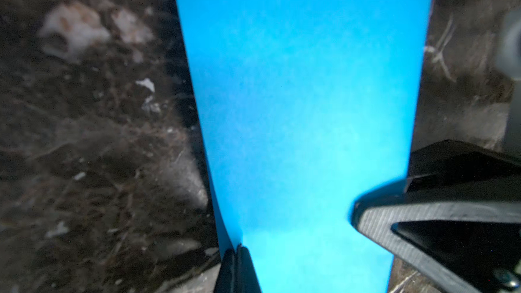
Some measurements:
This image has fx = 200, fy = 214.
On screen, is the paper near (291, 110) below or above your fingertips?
Above
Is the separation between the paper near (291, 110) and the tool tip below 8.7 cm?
Yes
